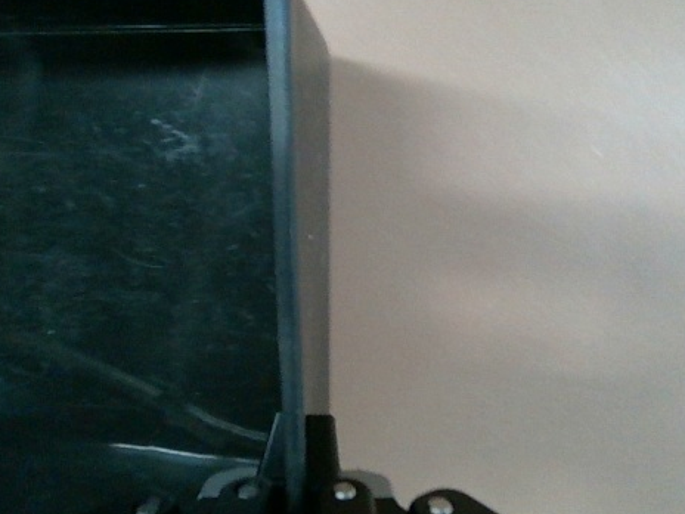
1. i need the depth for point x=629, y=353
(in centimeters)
~26 cm
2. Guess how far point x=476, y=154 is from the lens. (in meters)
~0.24 m
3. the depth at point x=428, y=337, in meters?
~0.26 m
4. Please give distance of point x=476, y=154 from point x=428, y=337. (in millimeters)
~83 mm
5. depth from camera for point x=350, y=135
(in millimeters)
~237 mm
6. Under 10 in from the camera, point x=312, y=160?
yes
